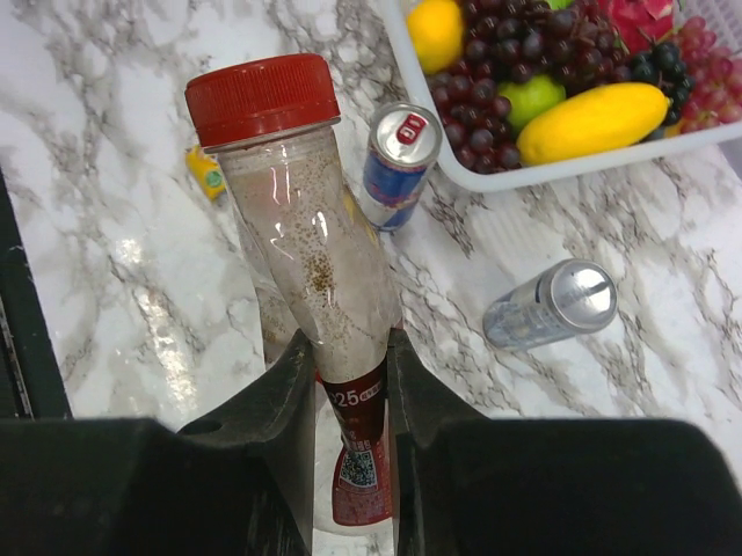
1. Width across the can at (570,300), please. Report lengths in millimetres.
48 mm
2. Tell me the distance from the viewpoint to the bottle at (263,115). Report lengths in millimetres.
110 mm
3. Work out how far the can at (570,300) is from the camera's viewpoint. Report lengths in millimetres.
294 mm
